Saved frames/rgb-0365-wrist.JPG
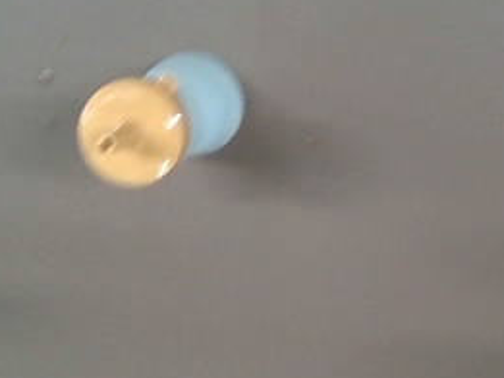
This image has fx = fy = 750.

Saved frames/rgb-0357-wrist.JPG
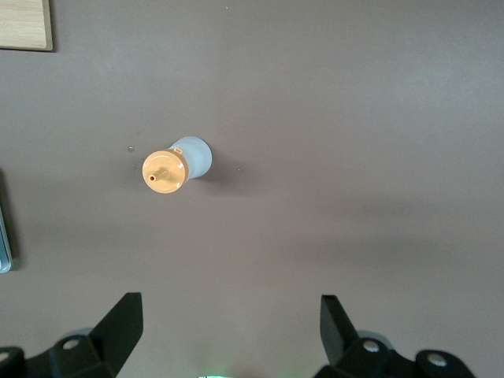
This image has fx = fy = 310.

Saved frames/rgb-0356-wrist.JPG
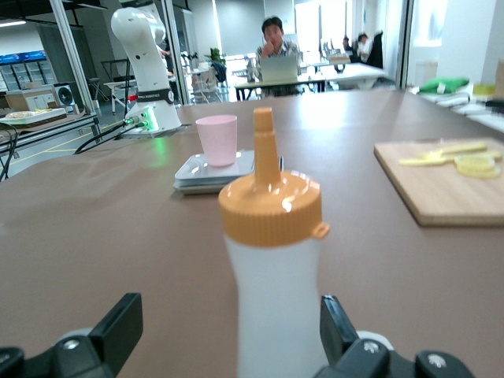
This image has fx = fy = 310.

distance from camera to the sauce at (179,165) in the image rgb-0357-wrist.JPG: 0.367 m.
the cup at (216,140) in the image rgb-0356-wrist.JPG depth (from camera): 0.542 m.
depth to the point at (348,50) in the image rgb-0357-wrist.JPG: 0.483 m.
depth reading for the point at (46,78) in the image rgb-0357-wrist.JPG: 0.500 m.
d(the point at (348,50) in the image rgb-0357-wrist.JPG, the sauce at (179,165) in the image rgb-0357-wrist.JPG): 0.330 m.
